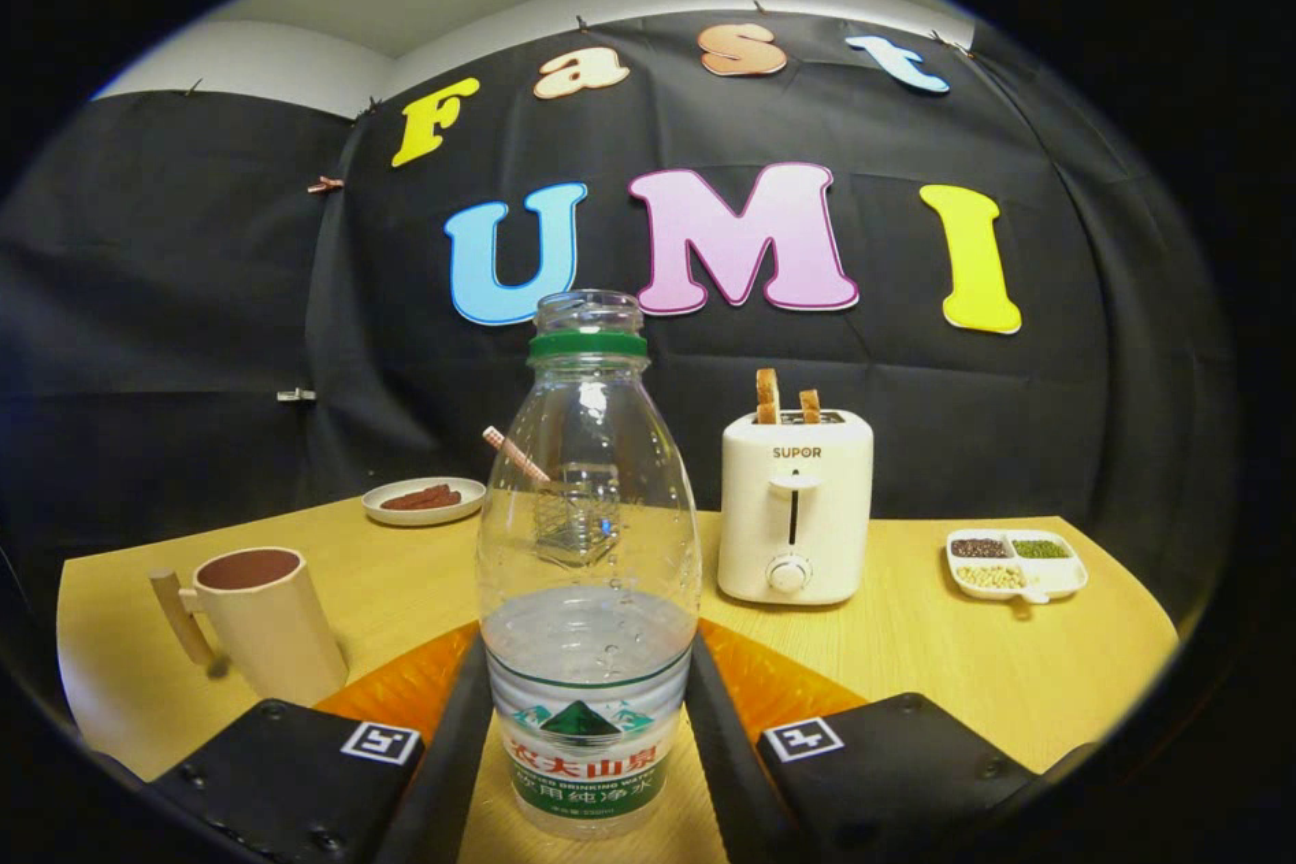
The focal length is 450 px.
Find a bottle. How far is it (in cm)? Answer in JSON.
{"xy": [589, 549], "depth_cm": 10.0}
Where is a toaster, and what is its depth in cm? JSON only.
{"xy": [795, 467], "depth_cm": 29.0}
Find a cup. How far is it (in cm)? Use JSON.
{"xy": [255, 597], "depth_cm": 17.9}
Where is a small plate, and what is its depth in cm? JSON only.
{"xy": [407, 518], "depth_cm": 56.4}
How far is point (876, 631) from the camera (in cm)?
25.1
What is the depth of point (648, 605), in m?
0.10
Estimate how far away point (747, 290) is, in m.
0.59
